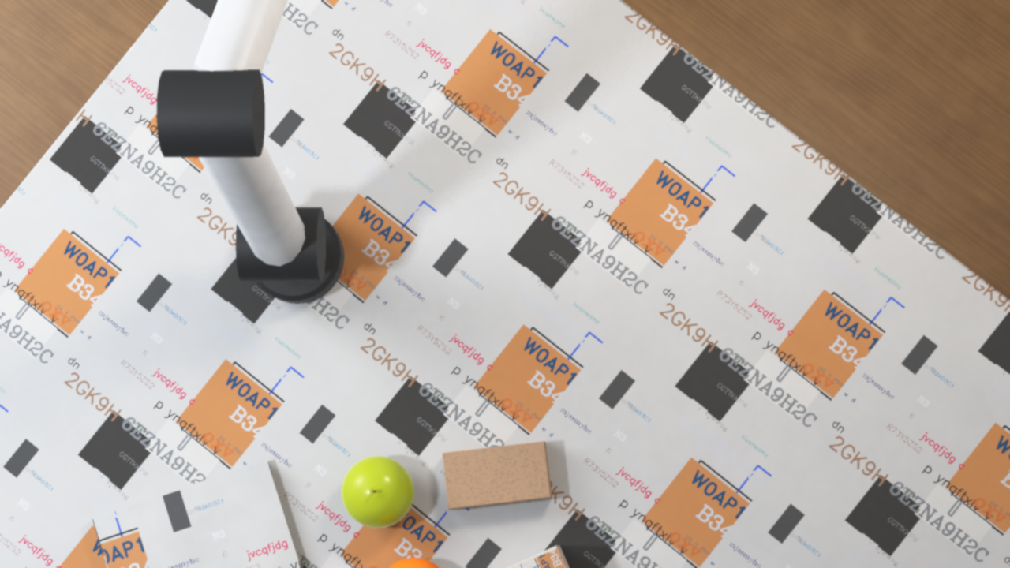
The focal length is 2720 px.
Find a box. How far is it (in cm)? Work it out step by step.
Position in the image: (497, 475)
Edges: (445, 481), (548, 469)
Apparent size = √((548 − 445)² + (481 − 469)²) = 104 px
Real size ≈ 8.7 cm
Distance = focal length × real size / apparent size = 2720 × 8.7 / 104 = 227.5 cm
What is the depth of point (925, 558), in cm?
227.8
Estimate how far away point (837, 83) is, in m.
2.955
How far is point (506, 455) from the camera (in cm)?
228.1
